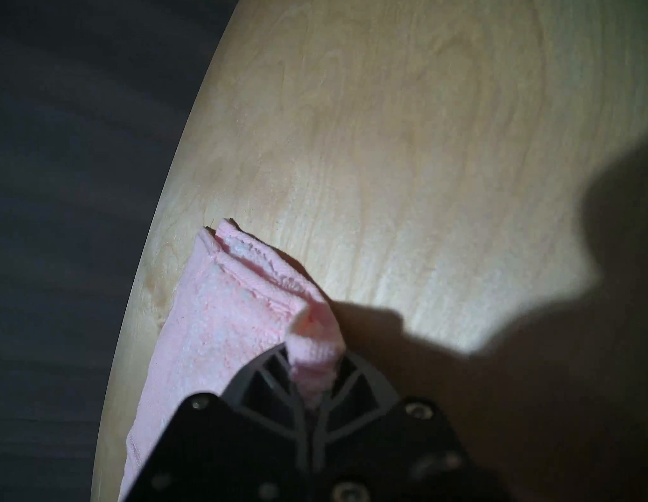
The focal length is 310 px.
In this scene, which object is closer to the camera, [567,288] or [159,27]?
[567,288]

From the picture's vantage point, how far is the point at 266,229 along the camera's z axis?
163 mm

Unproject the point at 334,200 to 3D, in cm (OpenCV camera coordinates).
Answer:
(0.4, -2.1, 13.2)

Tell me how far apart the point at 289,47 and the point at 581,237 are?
0.648 ft

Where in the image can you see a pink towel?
(215,325)

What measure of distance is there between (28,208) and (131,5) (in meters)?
0.524

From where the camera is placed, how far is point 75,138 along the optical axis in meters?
0.615

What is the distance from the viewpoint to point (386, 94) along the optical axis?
0.124 meters

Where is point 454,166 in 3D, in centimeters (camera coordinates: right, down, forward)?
(4.2, -2.7, 9.7)

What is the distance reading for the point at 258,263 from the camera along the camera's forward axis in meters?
0.154

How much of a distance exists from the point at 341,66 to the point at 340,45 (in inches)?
0.61

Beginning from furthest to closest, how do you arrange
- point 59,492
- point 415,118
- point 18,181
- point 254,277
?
point 59,492 → point 18,181 → point 254,277 → point 415,118

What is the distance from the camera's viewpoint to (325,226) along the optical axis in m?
0.132

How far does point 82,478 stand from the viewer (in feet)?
2.868

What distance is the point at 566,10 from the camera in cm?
7.8

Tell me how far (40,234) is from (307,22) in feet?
2.671

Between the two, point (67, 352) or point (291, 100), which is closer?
point (291, 100)

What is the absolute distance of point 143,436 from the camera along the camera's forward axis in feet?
0.685
